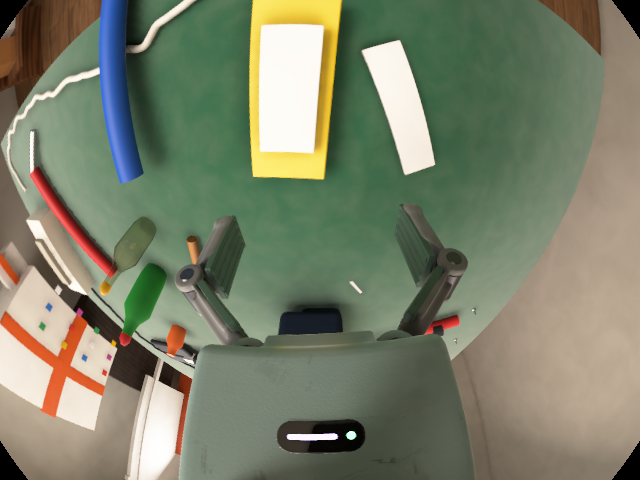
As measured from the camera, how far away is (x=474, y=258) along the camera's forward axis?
43.1 centimetres

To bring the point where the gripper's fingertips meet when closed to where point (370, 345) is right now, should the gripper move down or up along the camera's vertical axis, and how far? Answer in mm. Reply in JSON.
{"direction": "down", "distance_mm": 37}

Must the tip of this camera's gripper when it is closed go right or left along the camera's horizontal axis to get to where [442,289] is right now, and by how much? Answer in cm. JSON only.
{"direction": "right", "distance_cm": 5.4}

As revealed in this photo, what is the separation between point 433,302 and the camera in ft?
0.267

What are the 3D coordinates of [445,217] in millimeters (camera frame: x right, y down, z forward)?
(221, -40, 358)

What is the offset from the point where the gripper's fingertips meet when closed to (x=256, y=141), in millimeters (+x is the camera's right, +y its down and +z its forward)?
(-72, -105, 104)

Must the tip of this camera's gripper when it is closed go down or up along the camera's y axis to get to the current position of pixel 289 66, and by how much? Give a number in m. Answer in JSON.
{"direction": "up", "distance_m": 0.156}

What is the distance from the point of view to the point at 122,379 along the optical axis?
1338 millimetres

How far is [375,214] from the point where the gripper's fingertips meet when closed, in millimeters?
237

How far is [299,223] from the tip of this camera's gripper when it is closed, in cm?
22.9

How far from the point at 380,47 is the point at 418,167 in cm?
17.1

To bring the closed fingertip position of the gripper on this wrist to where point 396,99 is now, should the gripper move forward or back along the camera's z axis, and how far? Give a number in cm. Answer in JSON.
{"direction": "forward", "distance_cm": 9.4}

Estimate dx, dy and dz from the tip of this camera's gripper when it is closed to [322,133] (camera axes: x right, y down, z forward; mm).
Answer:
(4, -110, 101)

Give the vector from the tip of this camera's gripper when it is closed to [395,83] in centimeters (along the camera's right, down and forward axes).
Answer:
(9.1, -17.7, 8.1)

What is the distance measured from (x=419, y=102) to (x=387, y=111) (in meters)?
0.045

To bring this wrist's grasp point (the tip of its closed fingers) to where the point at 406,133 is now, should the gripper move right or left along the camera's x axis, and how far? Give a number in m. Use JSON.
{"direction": "right", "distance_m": 0.114}

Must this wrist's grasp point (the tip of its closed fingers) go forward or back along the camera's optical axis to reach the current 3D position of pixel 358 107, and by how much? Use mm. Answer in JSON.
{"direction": "forward", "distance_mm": 110}

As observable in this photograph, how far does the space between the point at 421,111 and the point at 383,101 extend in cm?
5.3

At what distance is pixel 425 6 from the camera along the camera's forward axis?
147 millimetres

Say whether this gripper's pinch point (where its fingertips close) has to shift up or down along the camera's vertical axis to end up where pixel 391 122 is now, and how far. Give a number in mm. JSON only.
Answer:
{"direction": "up", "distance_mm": 138}
